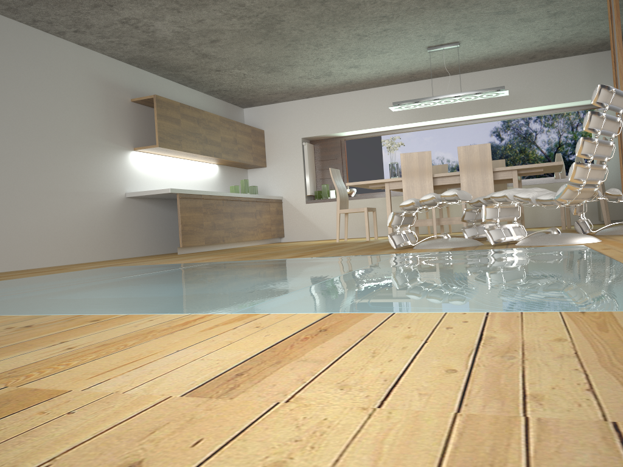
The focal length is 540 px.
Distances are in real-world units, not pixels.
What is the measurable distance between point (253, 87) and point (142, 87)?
6.12 feet

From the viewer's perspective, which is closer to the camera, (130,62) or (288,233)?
(130,62)

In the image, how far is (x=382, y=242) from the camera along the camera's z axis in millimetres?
5949

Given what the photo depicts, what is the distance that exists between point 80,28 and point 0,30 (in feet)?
2.46

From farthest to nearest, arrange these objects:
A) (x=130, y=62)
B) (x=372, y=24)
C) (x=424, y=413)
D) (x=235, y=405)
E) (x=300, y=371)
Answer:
(x=130, y=62)
(x=372, y=24)
(x=300, y=371)
(x=235, y=405)
(x=424, y=413)

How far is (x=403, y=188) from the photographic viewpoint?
636 centimetres

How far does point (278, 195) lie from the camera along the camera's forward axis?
9.50 m

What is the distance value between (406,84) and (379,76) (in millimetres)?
664

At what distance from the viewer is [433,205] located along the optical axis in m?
4.29

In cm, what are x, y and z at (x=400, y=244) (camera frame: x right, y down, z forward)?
(69, 21, 418)

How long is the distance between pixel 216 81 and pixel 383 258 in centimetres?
544

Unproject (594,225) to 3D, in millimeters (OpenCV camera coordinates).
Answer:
(3788, 107, 7213)

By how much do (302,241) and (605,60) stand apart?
524 centimetres

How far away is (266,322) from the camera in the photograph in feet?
4.21

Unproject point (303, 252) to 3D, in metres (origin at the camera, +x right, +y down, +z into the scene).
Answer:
(-0.07, 0.32, 4.99)

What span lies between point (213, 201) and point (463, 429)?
6.94 metres

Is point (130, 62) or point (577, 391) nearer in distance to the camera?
point (577, 391)

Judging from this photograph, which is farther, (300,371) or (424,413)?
(300,371)

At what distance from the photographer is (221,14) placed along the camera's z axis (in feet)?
18.0

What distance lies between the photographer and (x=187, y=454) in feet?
1.77

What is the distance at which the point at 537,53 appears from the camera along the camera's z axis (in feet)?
24.9

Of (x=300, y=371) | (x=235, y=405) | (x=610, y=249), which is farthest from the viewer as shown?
(x=610, y=249)

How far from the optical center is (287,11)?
18.2ft
